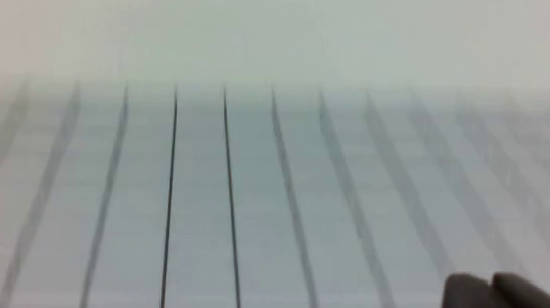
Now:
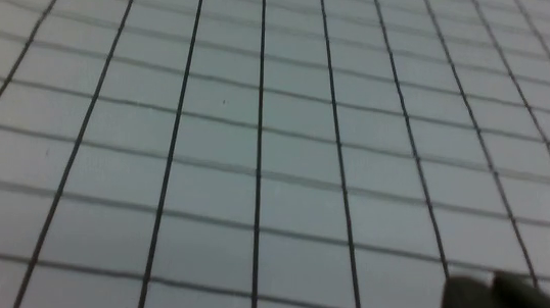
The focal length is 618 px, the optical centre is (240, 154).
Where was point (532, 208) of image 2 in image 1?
out of view
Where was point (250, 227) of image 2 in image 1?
out of view
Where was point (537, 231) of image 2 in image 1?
out of view
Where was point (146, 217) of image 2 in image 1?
out of view
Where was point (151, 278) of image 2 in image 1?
out of view
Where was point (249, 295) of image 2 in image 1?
out of view
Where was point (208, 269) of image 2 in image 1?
out of view
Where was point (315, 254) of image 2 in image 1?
out of view
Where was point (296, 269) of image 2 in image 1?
out of view
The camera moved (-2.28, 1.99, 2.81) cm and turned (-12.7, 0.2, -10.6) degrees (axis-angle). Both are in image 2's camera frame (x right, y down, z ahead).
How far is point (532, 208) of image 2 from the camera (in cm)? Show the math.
In image 1: out of view, so can't triangulate
Depth ≈ 38.8 cm
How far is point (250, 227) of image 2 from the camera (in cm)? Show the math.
In image 1: out of view, so can't triangulate
Depth ≈ 32.6 cm
